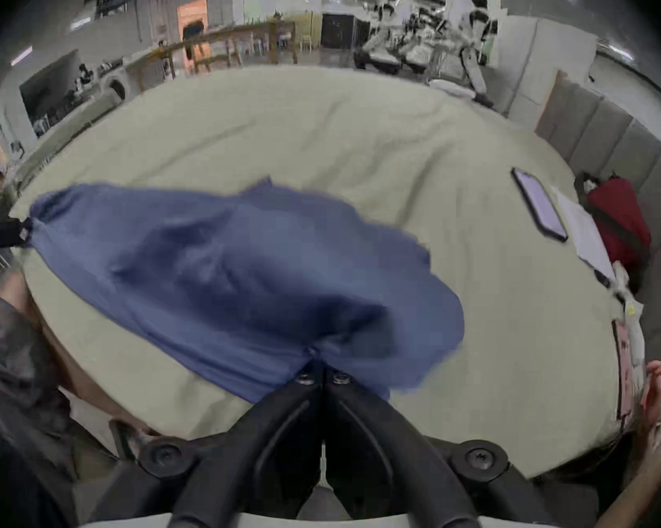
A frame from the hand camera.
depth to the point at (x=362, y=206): 22 cm
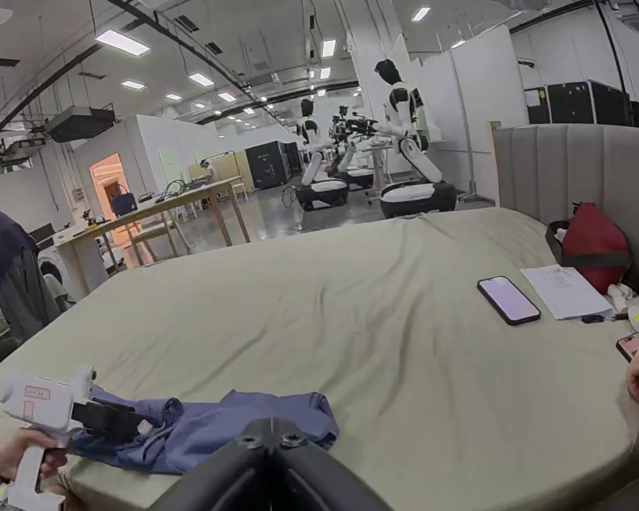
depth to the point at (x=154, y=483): 25 cm
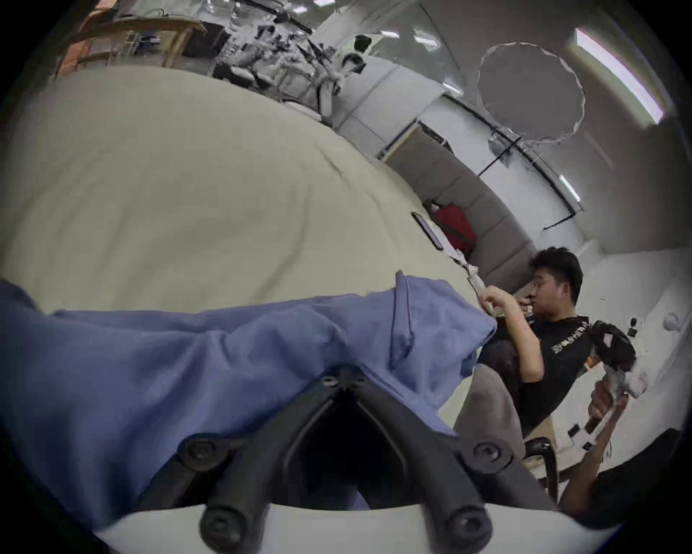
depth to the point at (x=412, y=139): 109 cm
